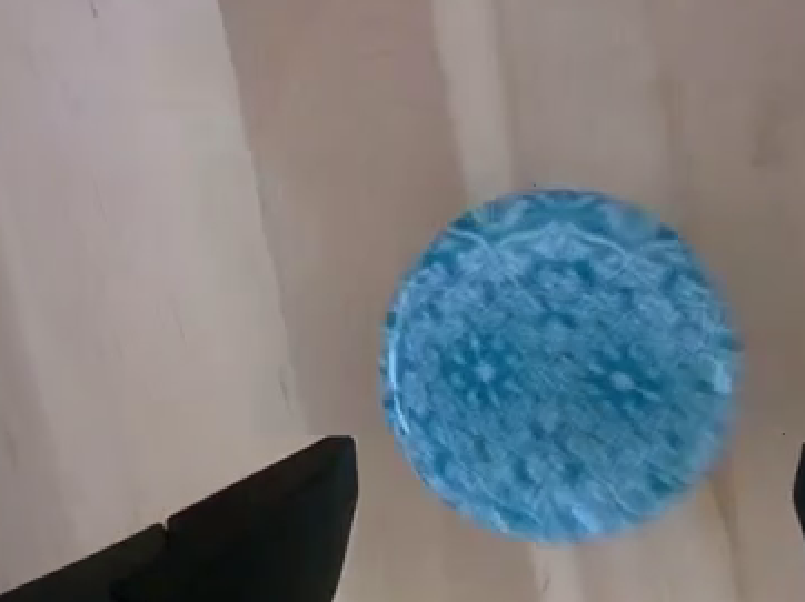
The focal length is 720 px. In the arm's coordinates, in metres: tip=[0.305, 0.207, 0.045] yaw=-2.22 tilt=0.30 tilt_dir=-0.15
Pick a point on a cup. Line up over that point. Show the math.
Cup: at (559, 360)
Where the gripper would land: (577, 452)
Error right in the picture ≈ -0.003 m
Error up in the picture ≈ 0.016 m
Picture right, in the arm's axes = (cos(yaw), sin(yaw)) = (cos(-2.22), sin(-2.22)) = (-0.605, -0.797)
Picture up, in the arm's axes = (-sin(yaw), cos(yaw)) = (0.797, -0.605)
Move = error right * picture right + error up * picture up = -0.003 * (-0.605, -0.797) + 0.016 * (0.797, -0.605) = (0.015, -0.007) m
Target = tip + move = (0.305, 0.207) + (0.015, -0.007) = (0.320, 0.200) m
Length of the move = sqrt(0.015^2 + (-0.007)^2) = 0.017 m
Lined up before the move (within 0.02 m)? 0.017 < 0.02, so yes
